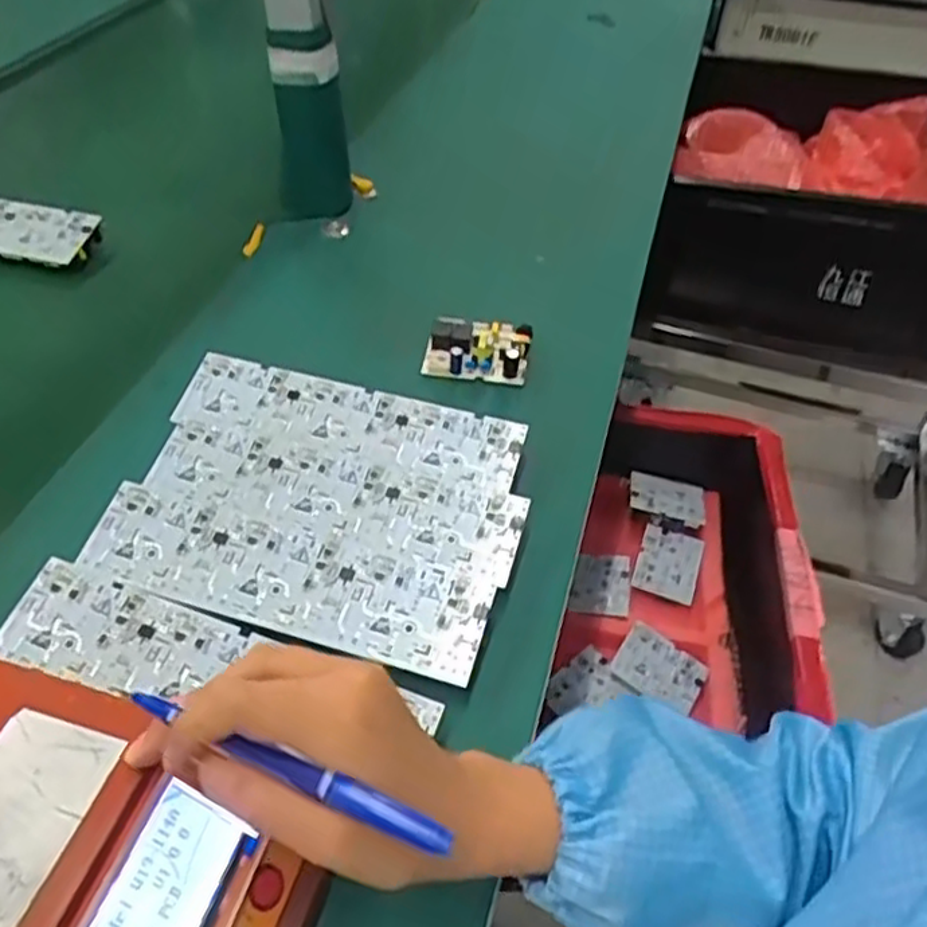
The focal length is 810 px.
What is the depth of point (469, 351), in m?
0.619
